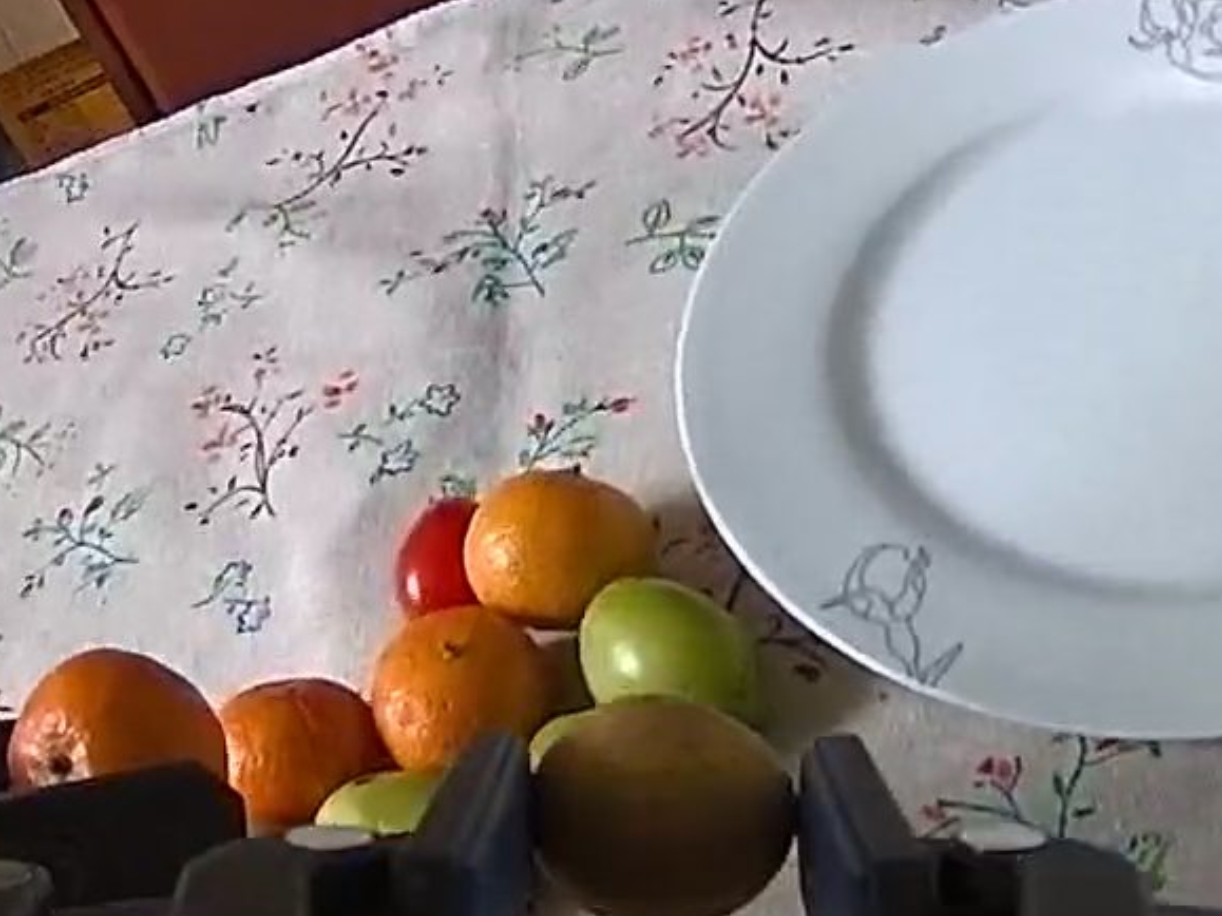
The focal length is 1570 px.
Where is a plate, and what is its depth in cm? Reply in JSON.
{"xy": [1166, 357], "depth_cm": 29.0}
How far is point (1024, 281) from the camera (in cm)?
31.5
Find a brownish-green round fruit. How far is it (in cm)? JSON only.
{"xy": [661, 794], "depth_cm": 13.6}
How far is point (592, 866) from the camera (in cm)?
13.7
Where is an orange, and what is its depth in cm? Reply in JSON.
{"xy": [556, 539], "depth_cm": 28.0}
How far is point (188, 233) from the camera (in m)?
0.442
